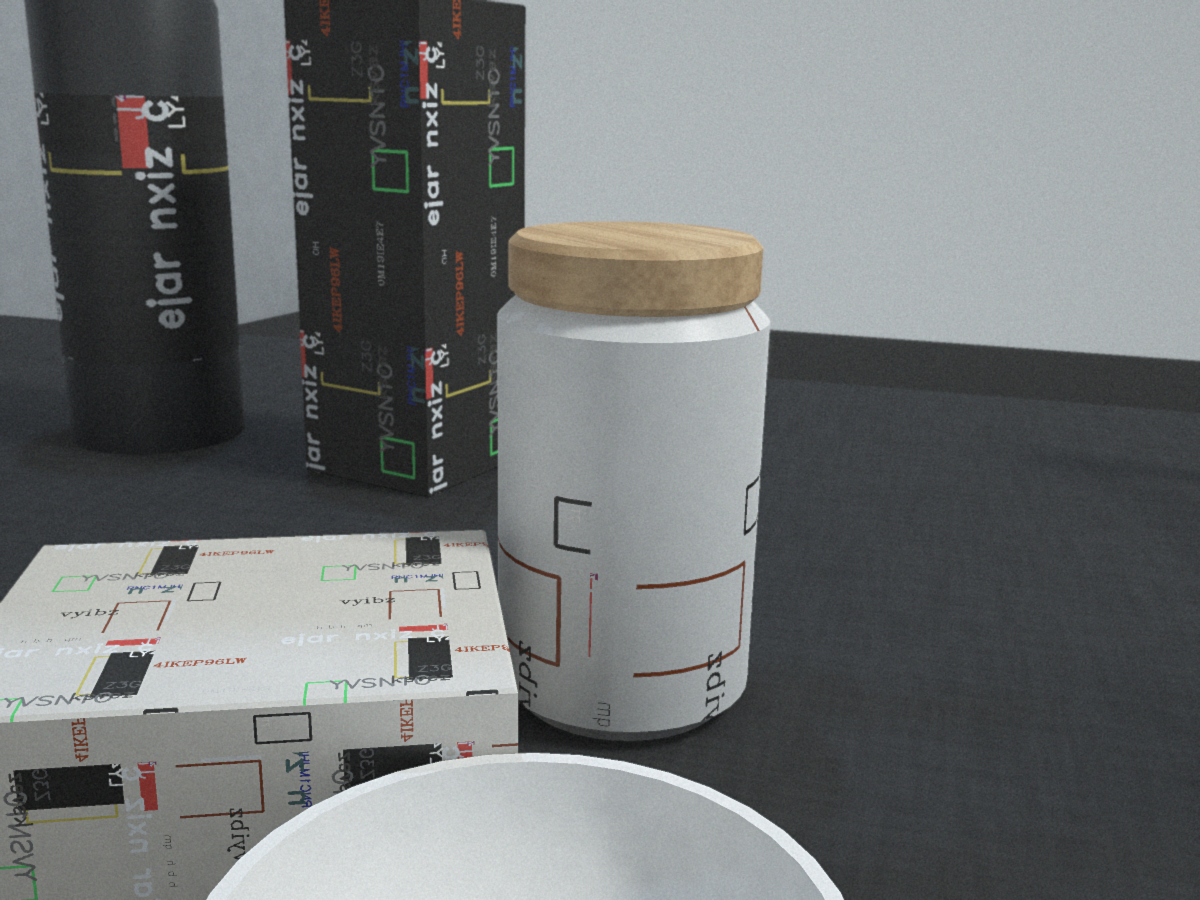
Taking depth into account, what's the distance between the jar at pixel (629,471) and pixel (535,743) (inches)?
Approx. 3.0 in.
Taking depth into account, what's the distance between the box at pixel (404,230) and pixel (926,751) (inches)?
Approx. 10.5 in.
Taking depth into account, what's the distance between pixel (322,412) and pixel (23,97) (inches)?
Approx. 146.0 in.
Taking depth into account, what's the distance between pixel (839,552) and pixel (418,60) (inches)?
Approx. 9.1 in.
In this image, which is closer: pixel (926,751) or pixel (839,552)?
Pixel (926,751).
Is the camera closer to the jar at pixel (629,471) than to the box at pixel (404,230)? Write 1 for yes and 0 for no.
1
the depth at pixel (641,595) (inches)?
Approx. 11.3 in.
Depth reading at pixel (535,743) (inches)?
Approx. 11.9 in.
